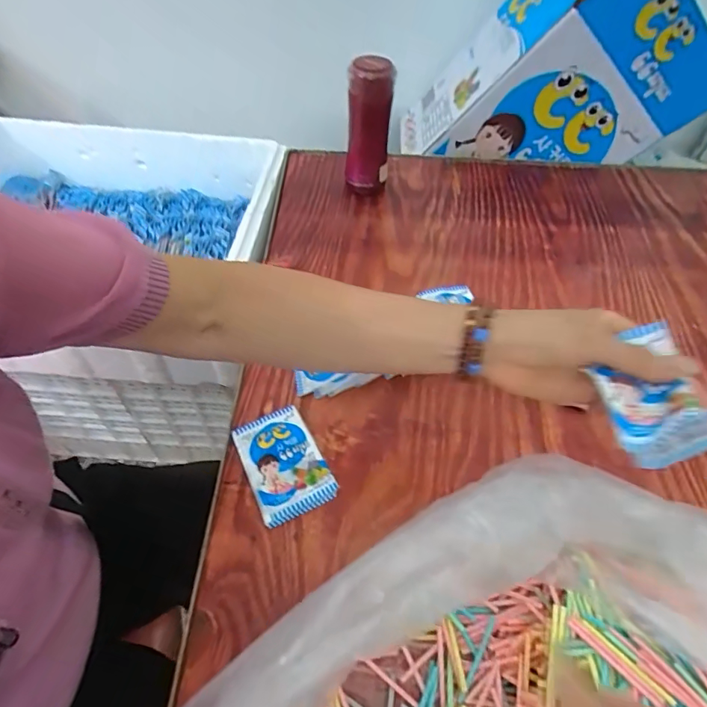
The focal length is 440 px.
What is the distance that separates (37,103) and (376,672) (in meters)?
1.289

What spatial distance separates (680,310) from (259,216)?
0.612m

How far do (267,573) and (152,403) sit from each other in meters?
0.599

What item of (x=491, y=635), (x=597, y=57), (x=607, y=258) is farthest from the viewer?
(x=597, y=57)

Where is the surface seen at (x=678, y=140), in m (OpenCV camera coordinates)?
(0.722, -0.474, 0.982)

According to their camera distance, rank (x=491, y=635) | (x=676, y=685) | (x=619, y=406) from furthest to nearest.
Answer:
(x=491, y=635)
(x=676, y=685)
(x=619, y=406)

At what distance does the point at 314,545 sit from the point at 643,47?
2.915ft

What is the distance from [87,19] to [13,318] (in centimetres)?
98.0

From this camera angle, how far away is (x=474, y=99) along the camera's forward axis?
79.1cm

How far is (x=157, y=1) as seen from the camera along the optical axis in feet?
2.673

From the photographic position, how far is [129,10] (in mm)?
853

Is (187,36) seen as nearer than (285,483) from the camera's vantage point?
No

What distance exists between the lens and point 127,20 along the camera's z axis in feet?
2.837

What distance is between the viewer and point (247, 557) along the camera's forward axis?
0.382m

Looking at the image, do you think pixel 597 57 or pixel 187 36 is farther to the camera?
pixel 187 36

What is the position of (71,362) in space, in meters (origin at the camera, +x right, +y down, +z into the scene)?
(-0.445, 0.015, 0.697)

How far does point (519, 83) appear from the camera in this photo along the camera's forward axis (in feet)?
2.398

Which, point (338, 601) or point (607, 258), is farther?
point (607, 258)

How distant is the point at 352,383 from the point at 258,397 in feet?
0.338

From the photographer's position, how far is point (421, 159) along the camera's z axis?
80.7cm

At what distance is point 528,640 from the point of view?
1.063 ft

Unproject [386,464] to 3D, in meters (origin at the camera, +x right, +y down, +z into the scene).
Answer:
(0.032, 0.110, 0.438)

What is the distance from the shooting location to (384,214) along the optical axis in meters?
0.714
